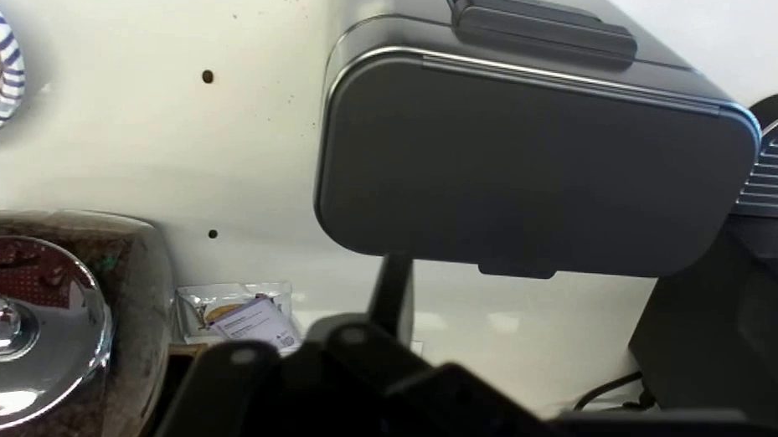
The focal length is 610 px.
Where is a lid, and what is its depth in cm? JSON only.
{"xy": [15, 312], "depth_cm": 41.3}
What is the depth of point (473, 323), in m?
0.690
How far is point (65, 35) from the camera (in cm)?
45.4
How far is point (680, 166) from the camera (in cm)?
33.8
